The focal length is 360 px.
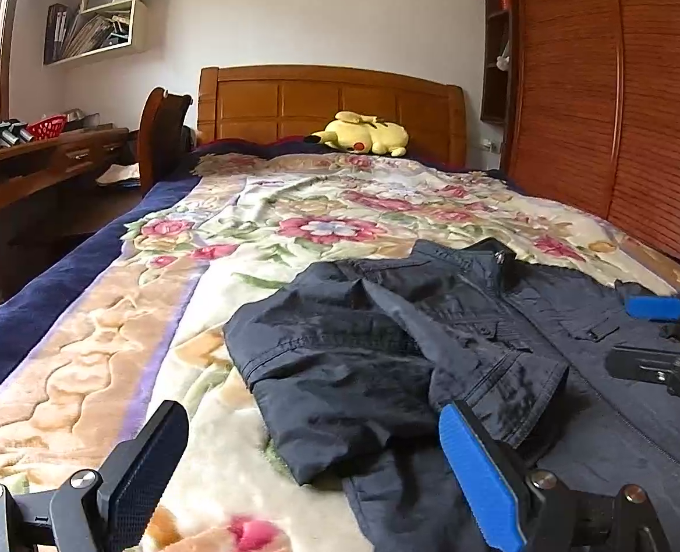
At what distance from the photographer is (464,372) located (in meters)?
0.22

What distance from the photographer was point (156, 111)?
93.2cm

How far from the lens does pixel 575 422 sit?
232mm

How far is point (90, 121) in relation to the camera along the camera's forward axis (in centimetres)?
148.5

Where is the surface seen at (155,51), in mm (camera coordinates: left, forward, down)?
(934, 1449, -1227)

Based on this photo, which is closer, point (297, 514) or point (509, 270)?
point (297, 514)

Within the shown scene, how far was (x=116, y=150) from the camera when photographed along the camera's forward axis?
4.696 ft

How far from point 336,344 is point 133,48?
1922 millimetres

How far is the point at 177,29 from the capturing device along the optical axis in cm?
142.6

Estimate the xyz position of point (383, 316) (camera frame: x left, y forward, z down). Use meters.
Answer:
(-0.034, 0.282, 0.032)

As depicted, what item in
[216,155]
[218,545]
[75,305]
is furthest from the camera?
[216,155]

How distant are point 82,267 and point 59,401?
31.1 centimetres

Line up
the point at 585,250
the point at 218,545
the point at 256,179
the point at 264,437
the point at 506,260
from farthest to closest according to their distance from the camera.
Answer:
1. the point at 256,179
2. the point at 585,250
3. the point at 506,260
4. the point at 264,437
5. the point at 218,545

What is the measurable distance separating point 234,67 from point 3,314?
1.71 metres

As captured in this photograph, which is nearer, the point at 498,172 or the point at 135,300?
the point at 135,300

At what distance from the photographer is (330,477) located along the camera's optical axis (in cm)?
19.7

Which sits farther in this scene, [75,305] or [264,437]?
[75,305]

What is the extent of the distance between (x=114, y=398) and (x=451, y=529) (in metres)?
0.26

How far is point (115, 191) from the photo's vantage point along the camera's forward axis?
115.2 cm

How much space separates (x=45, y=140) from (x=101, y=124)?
0.78 m

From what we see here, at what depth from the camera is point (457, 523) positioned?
151 millimetres

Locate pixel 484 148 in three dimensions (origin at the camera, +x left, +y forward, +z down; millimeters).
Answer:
(-882, 1971, -790)

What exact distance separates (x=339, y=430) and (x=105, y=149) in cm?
171.6
